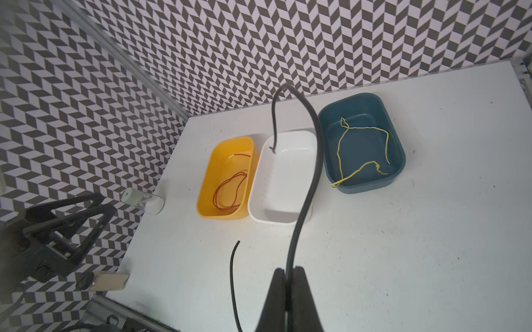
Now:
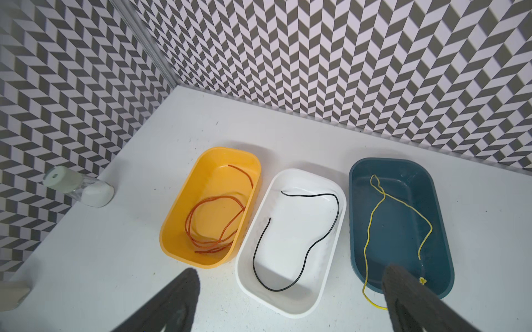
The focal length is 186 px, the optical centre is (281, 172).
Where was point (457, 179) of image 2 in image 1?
[411, 93]
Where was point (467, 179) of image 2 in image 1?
[419, 90]
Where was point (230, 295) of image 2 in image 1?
[254, 236]
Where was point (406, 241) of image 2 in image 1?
[374, 153]
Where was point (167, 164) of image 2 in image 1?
[193, 172]
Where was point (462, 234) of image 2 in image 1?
[421, 132]
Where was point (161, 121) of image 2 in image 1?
[183, 145]
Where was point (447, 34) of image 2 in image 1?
out of view
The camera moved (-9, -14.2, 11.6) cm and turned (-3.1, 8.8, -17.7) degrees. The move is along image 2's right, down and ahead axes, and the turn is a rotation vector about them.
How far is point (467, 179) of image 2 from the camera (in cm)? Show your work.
Same point in image 1: (419, 90)
Lens distortion: small
With the camera's turn undone = (419, 90) rotated by (3.1, -8.8, 17.7) degrees = (399, 125)
Parallax in x = 399 - 467 = -68 px
Pixels from centre = 399 - 281 = 118 px
Depth = (focal length × move right - pixels from centre × move ahead) / parallax = (186 × (-9) - 118 × 11.6) / (-68) = (-1674 - 1368.8) / (-68) = -3042.8 / (-68) = 44.7 cm
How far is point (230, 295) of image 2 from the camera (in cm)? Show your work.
Same point in image 1: (254, 236)
Lens distortion: small, but non-square pixels can throw off triangulation
Depth by eye ≈ 38.3 cm
